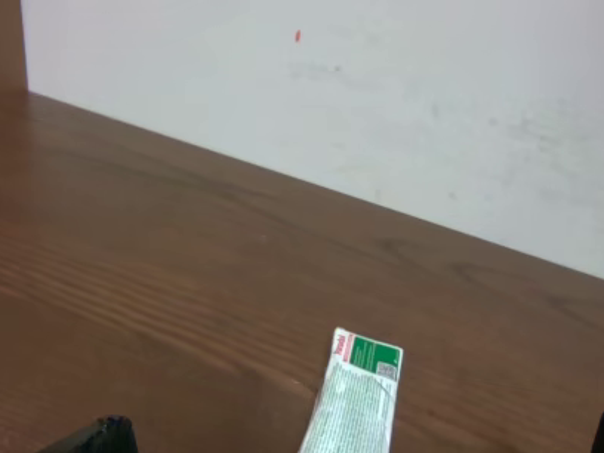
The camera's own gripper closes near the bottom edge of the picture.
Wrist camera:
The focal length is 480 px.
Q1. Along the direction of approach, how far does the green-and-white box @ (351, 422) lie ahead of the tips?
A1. about 13.6 centimetres

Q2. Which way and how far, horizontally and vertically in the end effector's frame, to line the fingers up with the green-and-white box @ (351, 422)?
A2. 0.2 centimetres left, 12.8 centimetres down

